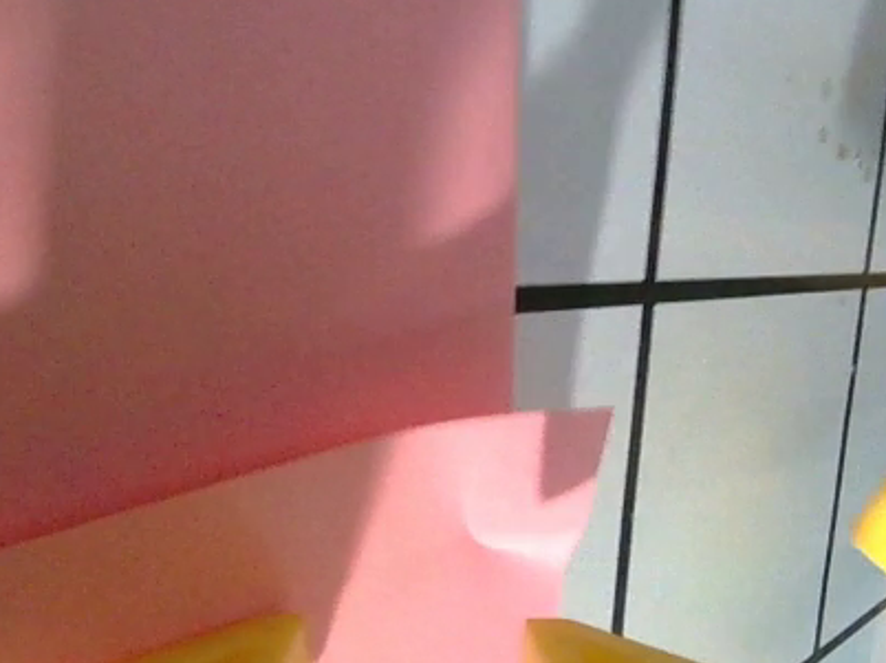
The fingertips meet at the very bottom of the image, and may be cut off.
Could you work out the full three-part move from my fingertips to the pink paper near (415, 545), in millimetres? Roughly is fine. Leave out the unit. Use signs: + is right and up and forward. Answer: [0, 5, 13]
